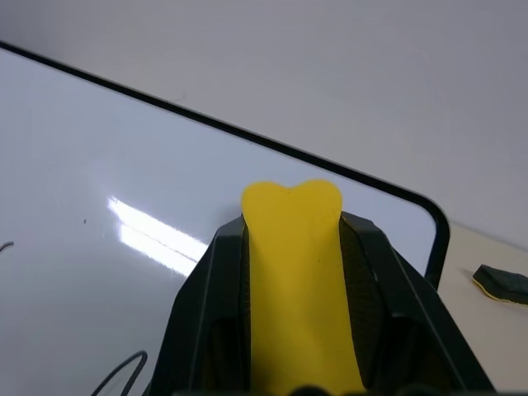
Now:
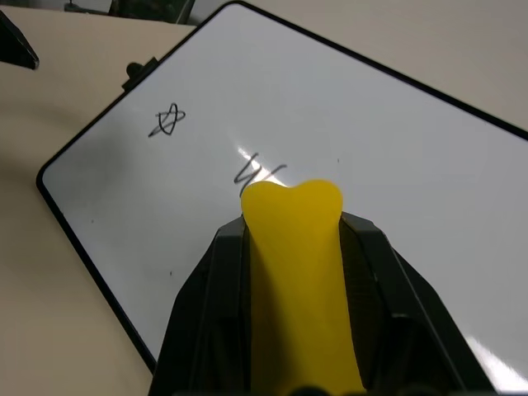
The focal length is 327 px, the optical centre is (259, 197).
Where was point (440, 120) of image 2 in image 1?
[206, 148]
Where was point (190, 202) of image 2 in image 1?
out of view
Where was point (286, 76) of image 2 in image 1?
[23, 121]
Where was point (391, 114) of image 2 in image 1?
[151, 149]
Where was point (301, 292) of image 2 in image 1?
moved
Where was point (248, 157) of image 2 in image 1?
out of view
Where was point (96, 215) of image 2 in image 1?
out of view
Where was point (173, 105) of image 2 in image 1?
out of view
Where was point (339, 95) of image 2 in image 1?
[90, 135]
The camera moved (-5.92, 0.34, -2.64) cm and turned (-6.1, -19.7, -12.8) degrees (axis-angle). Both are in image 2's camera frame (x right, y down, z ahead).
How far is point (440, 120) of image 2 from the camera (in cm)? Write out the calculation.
In image 1: (206, 148)
Lens distortion: small
With the camera's turn undone = (206, 148) rotated by (6.1, 19.7, 12.8) degrees = (336, 113)
Disparity in x = 336 - 440 = -104 px
Pixels from centre = 336 - 259 = 77 px
Depth = (focal length * move right - pixels from centre * move ahead) / disparity = (327 * (-5.92) - 77 * (-2.64)) / (-104) = (-1935.84 - (-203.28)) / (-104) = -1732.56 / (-104) = 16.7 cm
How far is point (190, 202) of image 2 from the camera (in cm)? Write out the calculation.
In image 1: out of view, so can't triangulate
Estimated depth: about 18.1 cm
